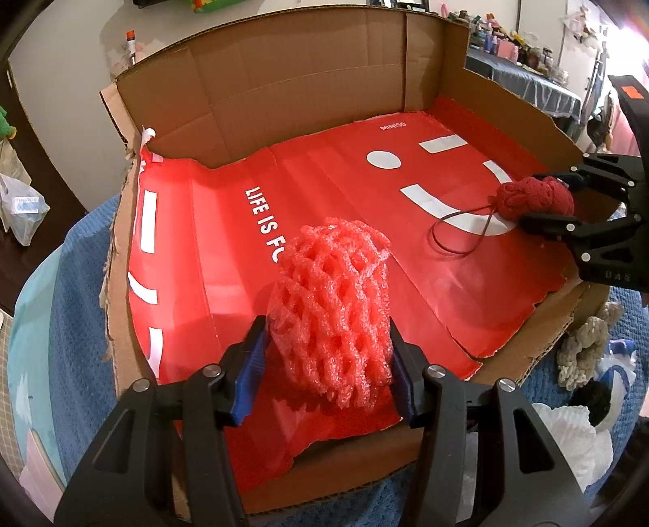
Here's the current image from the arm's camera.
the spot at column 526, row 195 distance from viewpoint: 5.8 in
cardboard box pixel: column 284, row 81
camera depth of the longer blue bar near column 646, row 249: No longer blue bar visible
the spot at column 158, row 109 or the spot at column 395, row 389 farther away: The spot at column 158, row 109
